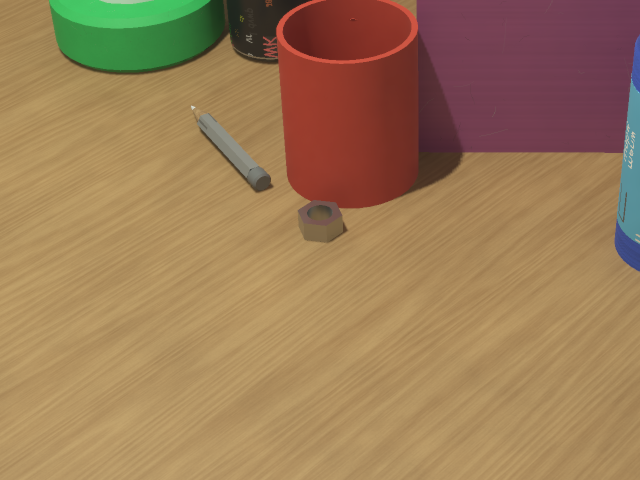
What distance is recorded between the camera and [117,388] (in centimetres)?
57.9

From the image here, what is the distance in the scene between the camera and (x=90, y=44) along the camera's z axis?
77.9cm

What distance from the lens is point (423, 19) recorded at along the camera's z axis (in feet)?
2.176

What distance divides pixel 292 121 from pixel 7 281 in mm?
155

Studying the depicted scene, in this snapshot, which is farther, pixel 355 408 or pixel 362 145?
pixel 362 145

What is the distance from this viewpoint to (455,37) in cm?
66.8

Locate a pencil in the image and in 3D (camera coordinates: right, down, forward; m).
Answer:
(232, 150), at (-0.045, -0.046, 0.703)

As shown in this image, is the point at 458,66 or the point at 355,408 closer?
the point at 355,408

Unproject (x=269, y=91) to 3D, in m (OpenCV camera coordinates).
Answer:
(-0.028, -0.083, 0.766)

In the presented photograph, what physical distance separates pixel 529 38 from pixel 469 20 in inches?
1.21

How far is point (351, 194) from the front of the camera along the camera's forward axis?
2.193ft

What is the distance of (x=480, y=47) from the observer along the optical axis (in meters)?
0.670

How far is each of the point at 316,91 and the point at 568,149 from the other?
0.146m

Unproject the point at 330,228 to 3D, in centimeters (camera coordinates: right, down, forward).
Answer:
(0.5, -0.5, 65.0)

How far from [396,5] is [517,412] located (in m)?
0.219

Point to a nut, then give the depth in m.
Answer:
(320, 221), 0.649 m

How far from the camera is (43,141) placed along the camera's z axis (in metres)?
0.736

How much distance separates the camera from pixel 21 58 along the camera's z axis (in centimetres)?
80.9

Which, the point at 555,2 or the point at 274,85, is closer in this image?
the point at 555,2
